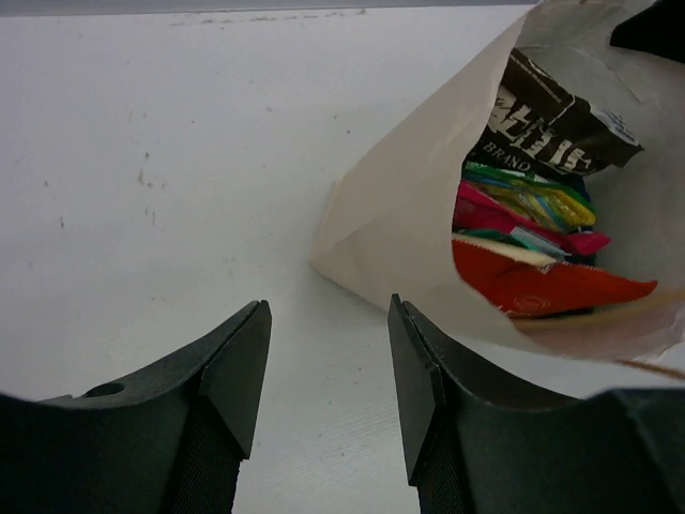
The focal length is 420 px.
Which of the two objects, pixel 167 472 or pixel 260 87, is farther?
pixel 260 87

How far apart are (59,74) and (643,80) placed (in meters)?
0.601

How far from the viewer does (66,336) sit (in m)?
0.414

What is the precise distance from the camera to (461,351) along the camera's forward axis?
0.098 metres

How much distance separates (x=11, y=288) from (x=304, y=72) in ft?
1.419

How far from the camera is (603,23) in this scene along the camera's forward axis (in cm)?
31.9

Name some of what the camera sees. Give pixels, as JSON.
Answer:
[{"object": "bag", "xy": [396, 225]}]

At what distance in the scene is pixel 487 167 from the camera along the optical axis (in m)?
0.361

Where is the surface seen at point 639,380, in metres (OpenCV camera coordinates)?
(0.410, 0.170, 0.582)

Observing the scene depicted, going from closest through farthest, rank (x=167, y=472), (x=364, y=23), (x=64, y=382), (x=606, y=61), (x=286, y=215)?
(x=167, y=472)
(x=606, y=61)
(x=64, y=382)
(x=286, y=215)
(x=364, y=23)

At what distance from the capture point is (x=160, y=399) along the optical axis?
0.067 metres

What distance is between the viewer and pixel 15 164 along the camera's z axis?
1.465 feet

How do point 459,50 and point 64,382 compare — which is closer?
point 64,382

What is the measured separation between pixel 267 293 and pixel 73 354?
201mm

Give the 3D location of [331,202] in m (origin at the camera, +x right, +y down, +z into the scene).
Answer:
(-0.022, -0.071, 0.515)

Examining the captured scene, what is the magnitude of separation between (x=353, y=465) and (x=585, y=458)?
0.459 m

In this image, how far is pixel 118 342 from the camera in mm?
425

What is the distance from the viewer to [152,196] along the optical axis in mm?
475
